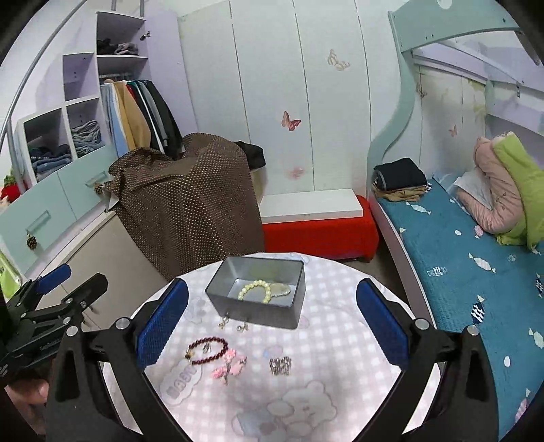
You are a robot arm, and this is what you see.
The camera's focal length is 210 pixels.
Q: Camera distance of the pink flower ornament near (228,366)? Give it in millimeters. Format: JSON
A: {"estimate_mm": 250}
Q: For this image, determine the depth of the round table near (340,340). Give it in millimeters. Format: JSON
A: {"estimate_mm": 265}
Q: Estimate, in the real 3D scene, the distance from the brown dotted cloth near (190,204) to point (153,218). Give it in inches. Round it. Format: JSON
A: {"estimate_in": 9}
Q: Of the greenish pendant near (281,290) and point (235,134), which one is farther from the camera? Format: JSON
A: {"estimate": "point (235,134)"}
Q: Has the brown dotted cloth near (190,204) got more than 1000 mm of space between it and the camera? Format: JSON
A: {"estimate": false}
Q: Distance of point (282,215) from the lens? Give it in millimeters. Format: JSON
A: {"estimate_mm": 1220}
